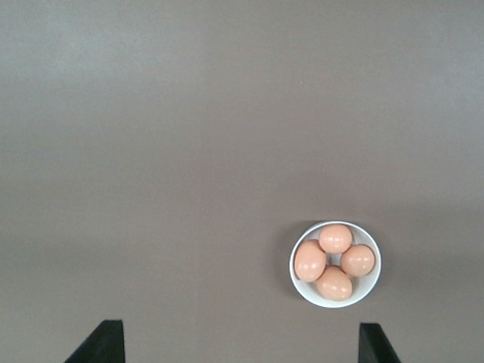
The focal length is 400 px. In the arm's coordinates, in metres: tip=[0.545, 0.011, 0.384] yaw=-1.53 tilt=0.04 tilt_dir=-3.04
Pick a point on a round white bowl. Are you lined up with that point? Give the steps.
Round white bowl: pixel (297, 284)
Spot straight below the gripper: (259, 184)
Error right in the image ≈ 0.048 m
Error up in the image ≈ -0.128 m
Image right, in the arm's axes = (cos(yaw), sin(yaw)) = (cos(-1.53), sin(-1.53)) = (0.041, -0.999)
Image up, in the arm's axes = (-sin(yaw), cos(yaw)) = (0.999, 0.041)
Move = error right · image right + error up · image up = 0.048 · (0.041, -0.999) + (-0.128) · (0.999, 0.041) = (-0.126, -0.053) m
Target = tip + move = (0.545, 0.011) + (-0.126, -0.053) = (0.419, -0.042) m
Distance to move = √((-0.126)² + (-0.053)²) = 0.137 m
Lined up (within 0.02 m)? 0.137 ≥ 0.02, so no
